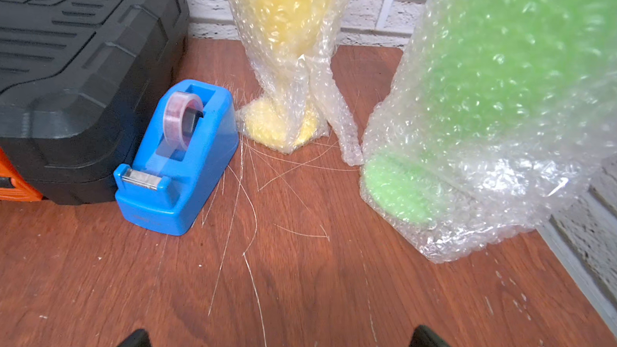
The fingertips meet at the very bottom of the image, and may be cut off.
With depth held fixed, what translation aligns the gripper with the black tool case located at (54,46)? Answer: 17 cm to the left and 9 cm up
What planar nudge makes the fingers point straight at the blue tape dispenser located at (189,143)? Answer: 7 cm to the left and 3 cm up
What's the depth to the black tool case located at (54,46)? Answer: around 19 cm
The blue tape dispenser located at (189,143) — how far ahead of the fingertips along the approach axis? Answer: around 12 cm
